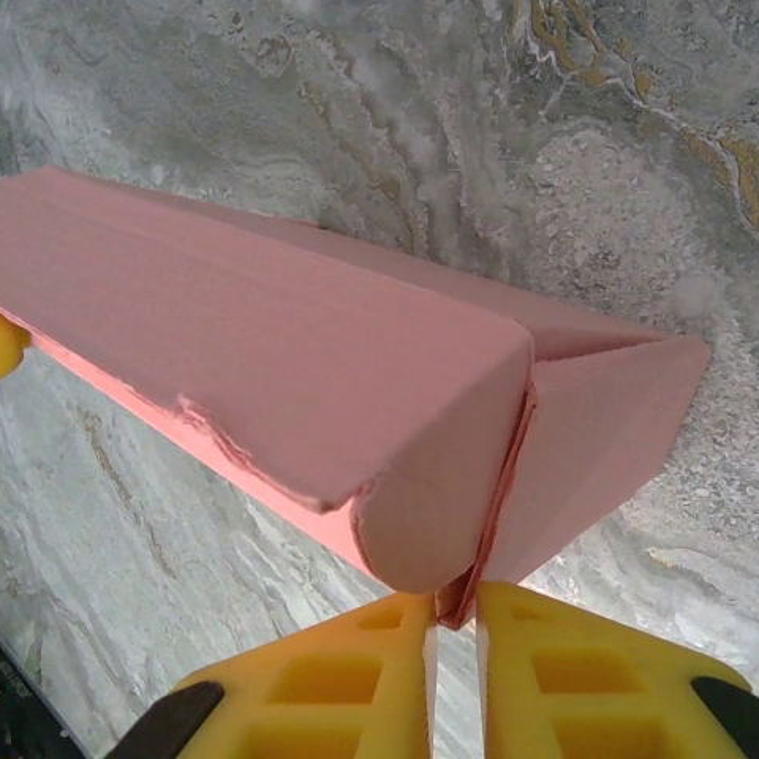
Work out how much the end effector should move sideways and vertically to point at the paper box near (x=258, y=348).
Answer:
Left 27 millimeters / up 40 millimeters.
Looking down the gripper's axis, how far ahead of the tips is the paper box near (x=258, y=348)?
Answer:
9 millimeters.
